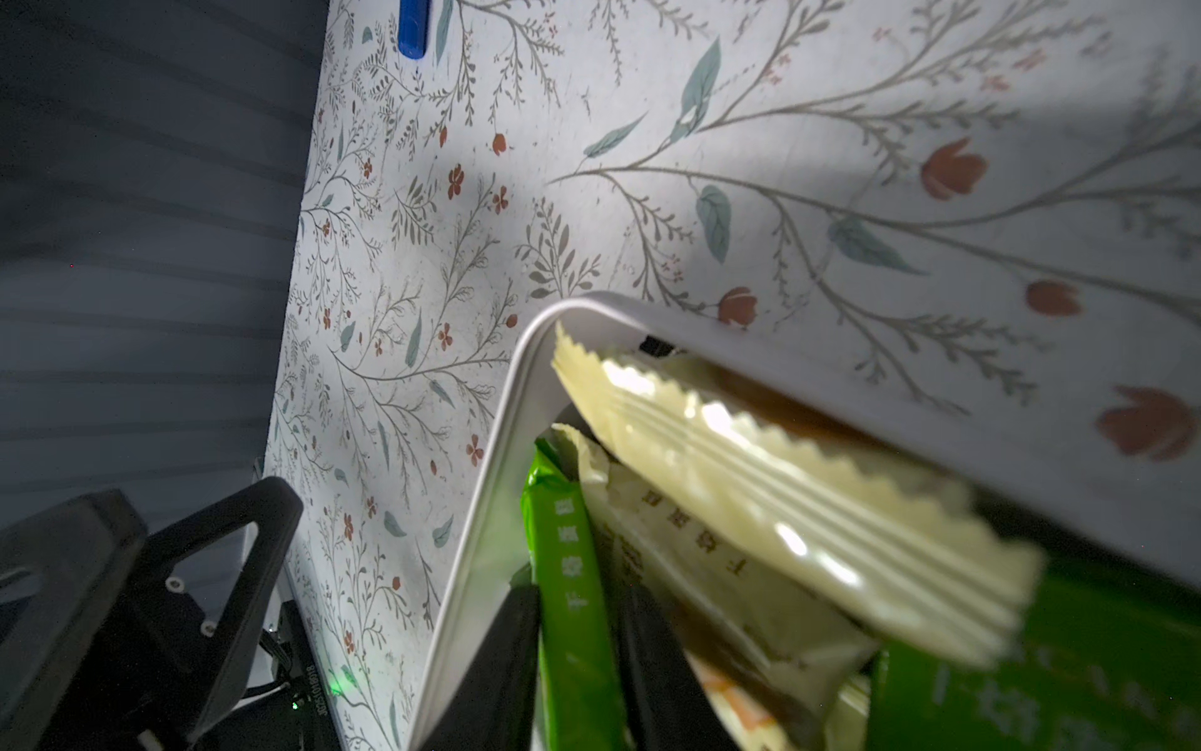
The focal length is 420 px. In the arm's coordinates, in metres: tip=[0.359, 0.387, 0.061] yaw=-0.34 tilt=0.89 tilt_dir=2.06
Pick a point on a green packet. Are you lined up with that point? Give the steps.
Green packet: at (568, 586)
Spot straight below the gripper: (692, 551)
Error right in the picture ~ 0.004 m
Error up in the picture ~ 0.008 m (measured parallel to the ground, though from here the point appears below the landing spot)
Picture right, in the arm's axes = (cos(yaw), sin(yaw)) = (cos(-0.34), sin(-0.34)) = (0.943, -0.333)
Picture up, in the arm's axes = (-sin(yaw), cos(yaw)) = (0.333, 0.943)
Move = error right * picture right + error up * picture up = 0.004 * (0.943, -0.333) + 0.008 * (0.333, 0.943) = (0.006, 0.006) m
Goal = tip + move = (0.359, 0.387) + (0.006, 0.006) = (0.365, 0.393) m
Distance to move = sqrt(0.006**2 + 0.006**2) = 0.008 m
Lined up (within 0.02 m)? 0.008 < 0.02, so yes
